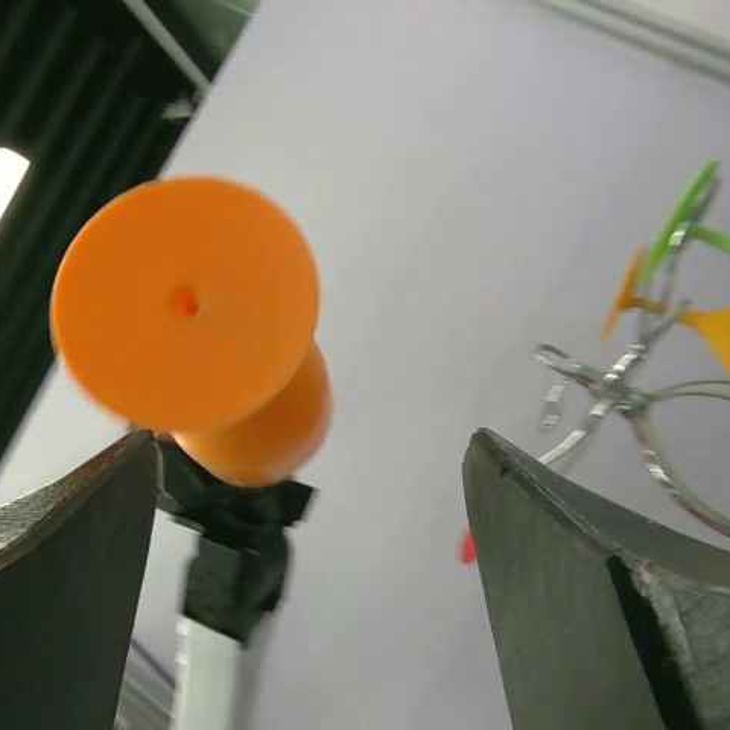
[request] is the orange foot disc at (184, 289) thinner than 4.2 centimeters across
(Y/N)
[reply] N
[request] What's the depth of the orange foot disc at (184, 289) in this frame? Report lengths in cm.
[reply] 17.9 centimeters
